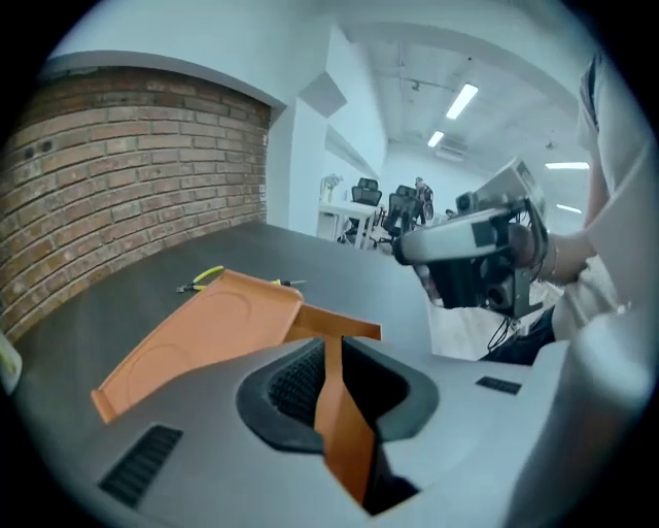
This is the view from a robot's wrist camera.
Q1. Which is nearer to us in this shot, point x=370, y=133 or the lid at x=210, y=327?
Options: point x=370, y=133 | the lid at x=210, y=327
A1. the lid at x=210, y=327

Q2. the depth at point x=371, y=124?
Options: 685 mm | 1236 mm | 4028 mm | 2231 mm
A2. 2231 mm

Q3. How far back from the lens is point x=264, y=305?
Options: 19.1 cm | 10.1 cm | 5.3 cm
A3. 19.1 cm

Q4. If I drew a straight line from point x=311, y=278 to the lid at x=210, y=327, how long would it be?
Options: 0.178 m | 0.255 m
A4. 0.255 m

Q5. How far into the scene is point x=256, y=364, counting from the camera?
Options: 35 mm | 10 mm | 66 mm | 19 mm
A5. 66 mm

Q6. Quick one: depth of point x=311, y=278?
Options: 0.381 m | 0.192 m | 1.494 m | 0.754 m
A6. 0.381 m

